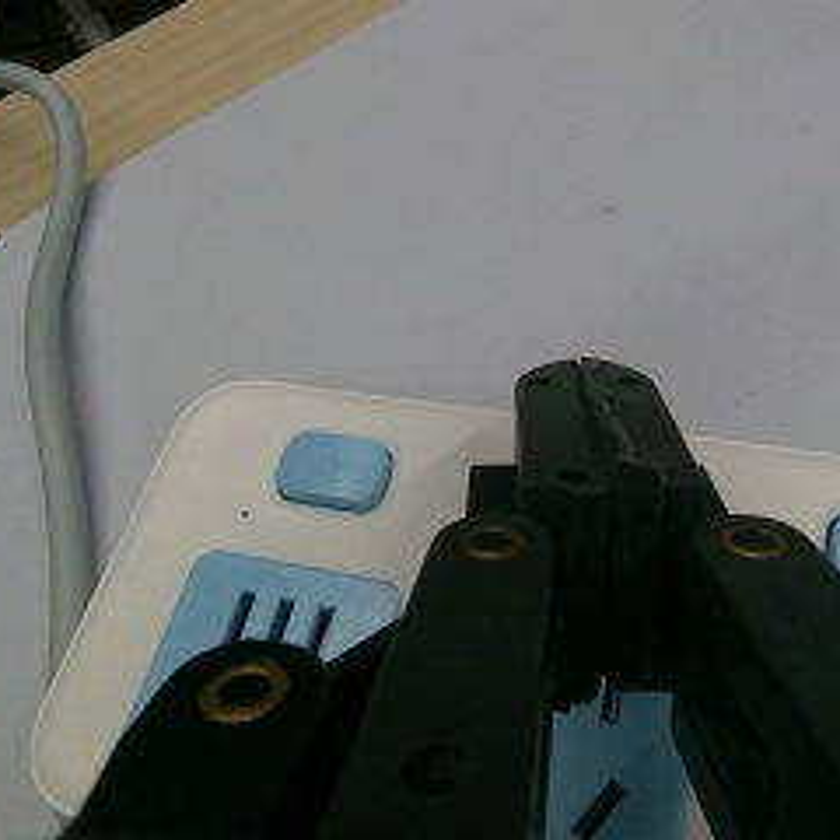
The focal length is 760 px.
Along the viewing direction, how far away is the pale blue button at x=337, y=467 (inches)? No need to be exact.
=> 5 inches
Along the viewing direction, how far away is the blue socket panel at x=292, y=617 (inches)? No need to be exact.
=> 4 inches
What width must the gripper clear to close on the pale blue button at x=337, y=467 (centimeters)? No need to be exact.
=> 1 centimeter
